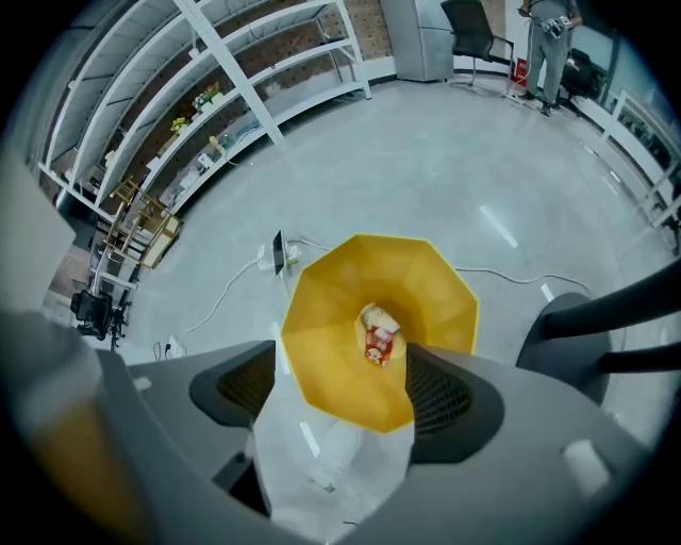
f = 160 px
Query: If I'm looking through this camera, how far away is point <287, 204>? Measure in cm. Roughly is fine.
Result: approx. 73 centimeters
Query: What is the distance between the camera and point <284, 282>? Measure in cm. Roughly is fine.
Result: approx. 57 centimeters
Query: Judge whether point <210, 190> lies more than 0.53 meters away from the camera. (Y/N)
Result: Y
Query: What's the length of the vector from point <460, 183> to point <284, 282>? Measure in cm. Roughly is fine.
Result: approx. 77 centimeters
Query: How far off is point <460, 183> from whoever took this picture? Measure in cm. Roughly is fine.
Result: approx. 50 centimeters
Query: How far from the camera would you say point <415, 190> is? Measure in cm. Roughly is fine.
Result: approx. 55 centimeters
